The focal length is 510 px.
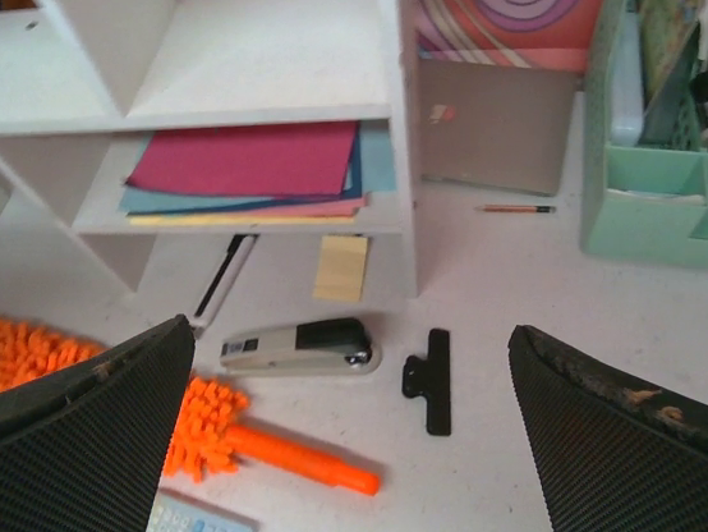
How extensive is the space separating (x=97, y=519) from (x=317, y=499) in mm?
365

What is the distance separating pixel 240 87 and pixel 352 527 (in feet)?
1.155

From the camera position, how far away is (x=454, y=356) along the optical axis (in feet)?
1.576

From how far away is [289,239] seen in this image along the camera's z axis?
1.921 ft

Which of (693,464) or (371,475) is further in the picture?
(371,475)

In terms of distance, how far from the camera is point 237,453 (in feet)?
1.504

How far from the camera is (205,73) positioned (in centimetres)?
36.3

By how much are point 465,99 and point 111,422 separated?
633mm

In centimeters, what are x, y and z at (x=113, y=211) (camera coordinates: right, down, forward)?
(-22.7, -5.1, 47.7)

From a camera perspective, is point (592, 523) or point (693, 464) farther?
point (592, 523)

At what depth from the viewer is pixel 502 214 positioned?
0.561 meters

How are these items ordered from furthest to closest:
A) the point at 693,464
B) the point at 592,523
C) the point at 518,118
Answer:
1. the point at 518,118
2. the point at 592,523
3. the point at 693,464

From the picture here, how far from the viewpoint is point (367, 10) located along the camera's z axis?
0.378 metres

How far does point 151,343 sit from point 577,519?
106 mm

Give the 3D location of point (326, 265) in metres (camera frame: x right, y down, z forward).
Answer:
(-0.030, -0.001, 0.552)

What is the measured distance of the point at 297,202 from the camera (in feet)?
1.443

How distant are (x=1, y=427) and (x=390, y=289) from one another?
1.526ft

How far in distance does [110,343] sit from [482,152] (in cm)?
47.2

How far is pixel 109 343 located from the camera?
0.544 meters

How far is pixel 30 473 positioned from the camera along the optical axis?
0.076 meters

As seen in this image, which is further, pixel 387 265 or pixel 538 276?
pixel 387 265

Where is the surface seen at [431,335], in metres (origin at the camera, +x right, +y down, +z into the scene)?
(0.075, 0.067, 0.487)

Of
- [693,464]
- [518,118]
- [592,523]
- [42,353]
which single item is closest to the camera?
[693,464]
